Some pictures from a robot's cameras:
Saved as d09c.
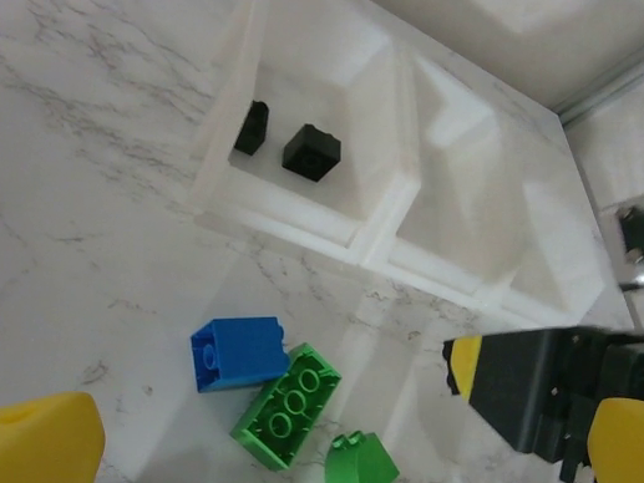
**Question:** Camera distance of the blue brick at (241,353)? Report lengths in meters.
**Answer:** 0.25

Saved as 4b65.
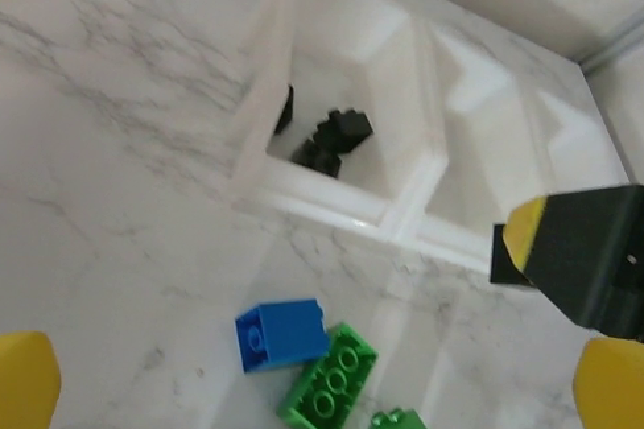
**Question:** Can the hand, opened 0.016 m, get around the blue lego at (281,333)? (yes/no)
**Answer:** no

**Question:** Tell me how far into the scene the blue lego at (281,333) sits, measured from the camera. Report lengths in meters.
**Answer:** 0.28

